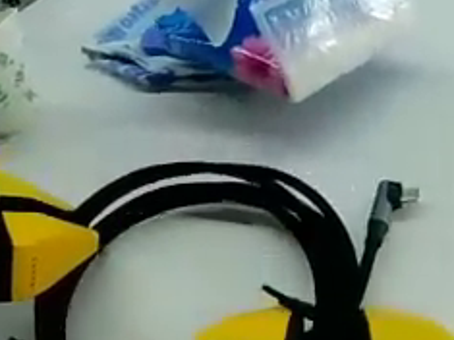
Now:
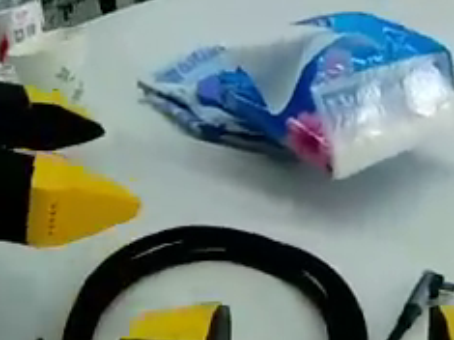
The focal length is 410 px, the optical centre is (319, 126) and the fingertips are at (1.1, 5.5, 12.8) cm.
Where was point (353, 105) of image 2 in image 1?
[300, 17]
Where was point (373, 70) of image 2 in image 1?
out of view
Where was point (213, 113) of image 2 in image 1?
[160, 61]
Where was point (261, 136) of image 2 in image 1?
[212, 74]
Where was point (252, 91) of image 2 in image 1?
[193, 28]
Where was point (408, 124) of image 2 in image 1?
[364, 29]
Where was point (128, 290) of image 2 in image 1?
[98, 266]
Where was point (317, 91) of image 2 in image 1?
[257, 10]
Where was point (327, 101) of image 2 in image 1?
[270, 18]
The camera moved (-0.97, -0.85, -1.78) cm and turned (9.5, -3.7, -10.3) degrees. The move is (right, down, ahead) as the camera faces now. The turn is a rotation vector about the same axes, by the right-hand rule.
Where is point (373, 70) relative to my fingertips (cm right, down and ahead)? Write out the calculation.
Same point in image 1: out of view, so can't triangulate
Estimated depth ≈ 22.6 cm
Right of the camera = (x - centre x) * depth / focal length = (373 - 319) * 22.6 / 410 = 3.0 cm
Down from the camera = (y - centre y) * depth / focal length = (70 - 126) * 22.6 / 410 = -3.1 cm
Offset = (right, down, depth) - fingertips = (3.0, -3.1, 22.6) - (1.1, 5.5, 12.8) = (1.9, -8.6, 9.8) cm
Between the fingers? no
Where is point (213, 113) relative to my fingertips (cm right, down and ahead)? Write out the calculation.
Same point in image 1: (160, 61)
Lens distortion: too large to triangulate
Estimated depth ≈ 31.5 cm
Right of the camera ≈ -8.4 cm
Down from the camera ≈ -1.1 cm
Offset = (right, down, depth) - fingertips = (-8.4, -1.1, 31.5) - (1.1, 5.5, 12.8) = (-9.5, -6.6, 18.7) cm
Between the fingers? no
